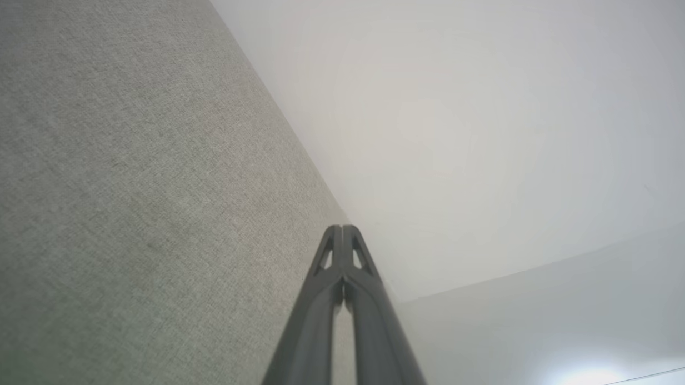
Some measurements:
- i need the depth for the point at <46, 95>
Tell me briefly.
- 13.4 centimetres or so.
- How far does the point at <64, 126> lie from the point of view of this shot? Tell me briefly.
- It's about 13.7 centimetres away.
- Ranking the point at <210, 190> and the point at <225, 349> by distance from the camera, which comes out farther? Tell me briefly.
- the point at <210, 190>
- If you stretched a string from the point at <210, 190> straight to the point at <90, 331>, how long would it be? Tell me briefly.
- They're about 11.1 centimetres apart.
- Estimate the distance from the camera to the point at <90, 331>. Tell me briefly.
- Its depth is about 12.0 centimetres.
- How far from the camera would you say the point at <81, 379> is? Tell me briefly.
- Estimated at 11.2 centimetres.
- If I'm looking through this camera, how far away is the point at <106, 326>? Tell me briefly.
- Depth: 12.6 centimetres.
